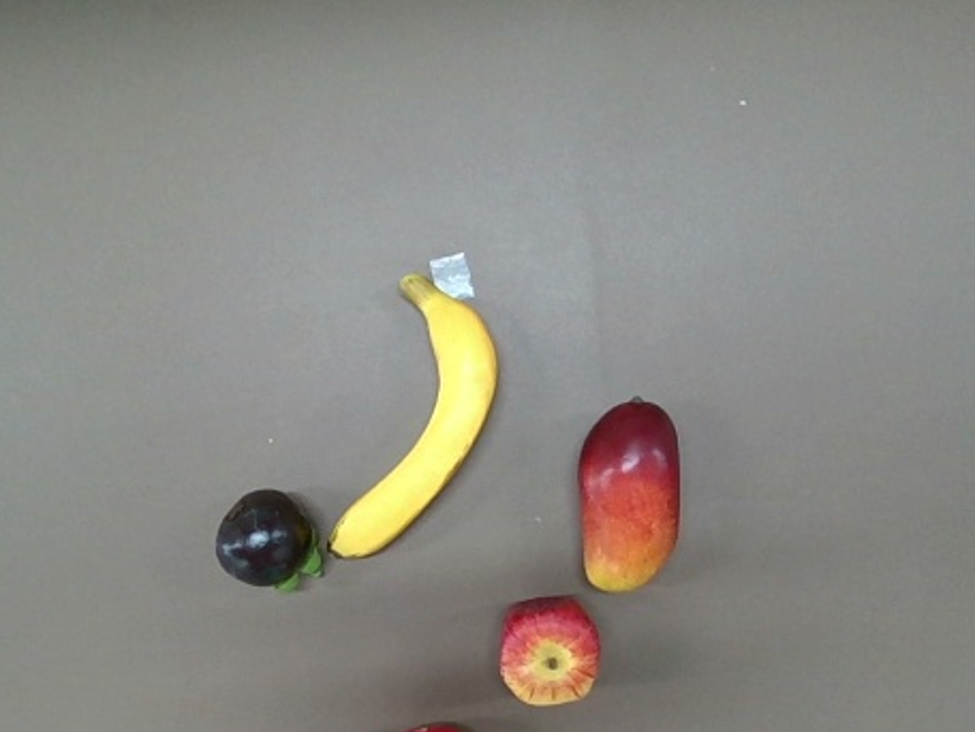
Query: To get to the plain red fruit near (x=627, y=461) in this view, which way must the banana near (x=385, y=512) slide, left or right?
A: left
B: right
Result: B
Query: Fingers open to 0.04 meters. Is the plain red fruit near (x=627, y=461) narrow enough for them?
A: Yes
B: No
Result: B
